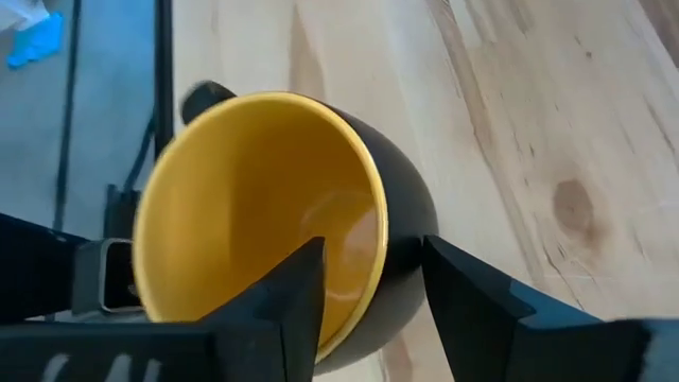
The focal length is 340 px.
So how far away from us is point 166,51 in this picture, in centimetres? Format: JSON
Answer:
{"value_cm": 30.9}
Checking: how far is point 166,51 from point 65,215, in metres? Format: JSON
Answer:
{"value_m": 1.891}
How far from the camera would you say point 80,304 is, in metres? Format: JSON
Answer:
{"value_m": 0.193}
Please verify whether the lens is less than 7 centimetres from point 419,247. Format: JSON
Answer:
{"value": false}
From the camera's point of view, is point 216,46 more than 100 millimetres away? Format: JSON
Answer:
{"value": true}
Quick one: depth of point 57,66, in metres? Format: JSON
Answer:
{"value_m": 2.011}
